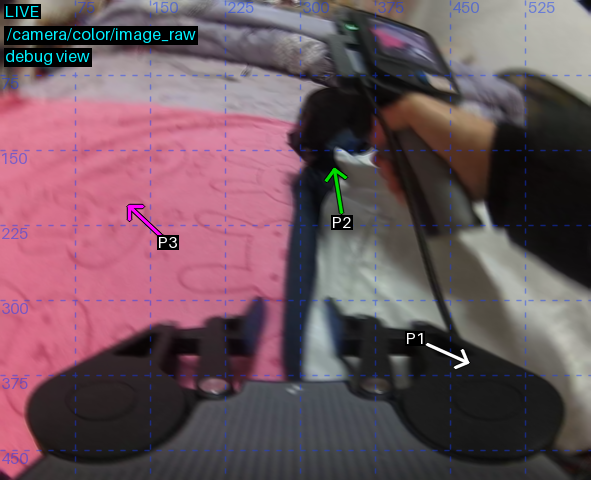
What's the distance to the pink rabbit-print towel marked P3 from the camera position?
194 millimetres.
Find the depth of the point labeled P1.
61 millimetres.
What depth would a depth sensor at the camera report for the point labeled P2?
294 millimetres.
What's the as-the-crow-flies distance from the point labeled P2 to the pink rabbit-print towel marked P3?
209 millimetres.
